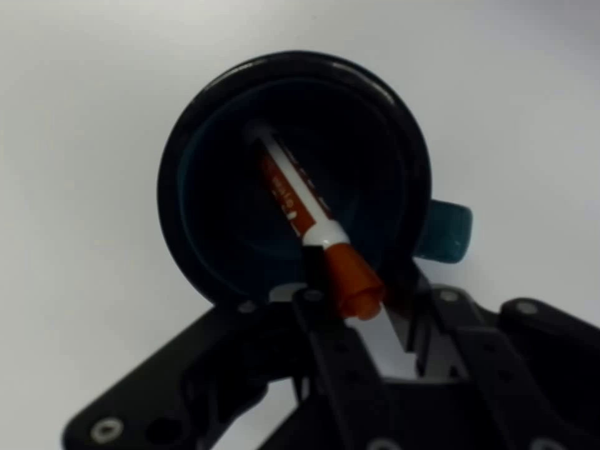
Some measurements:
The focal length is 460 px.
Operator: Of the marker at (296, 184) and the cup at (168, 181), which lies nearer to the camera?
Robot: the cup
Operator: From this vantage point, how far off is the point at (166, 223), in centimetres?
Robot: about 16.4 centimeters
Operator: Checking: how far is the point at (158, 259) from my camera right now, in centimetres?
Robot: about 26.3 centimeters
Operator: depth from camera for the point at (90, 24)
In centimetres, please.
Robot: about 24.4 centimeters
Operator: I'm trying to figure out if the point at (298, 279) or the point at (8, 94) is closer to the camera. Which?
Robot: the point at (298, 279)
Operator: I want to know how far the point at (107, 275) is from the camera. In centimetres, please.
Robot: about 26.3 centimeters
Operator: Tell me the distance from the viewpoint to the point at (157, 415). In centimetres, please.
Robot: about 8.3 centimeters
Operator: Could you tell me how far apart the cup at (168, 181) and the marker at (296, 184) really are, in centimetres?
Robot: about 5.4 centimeters
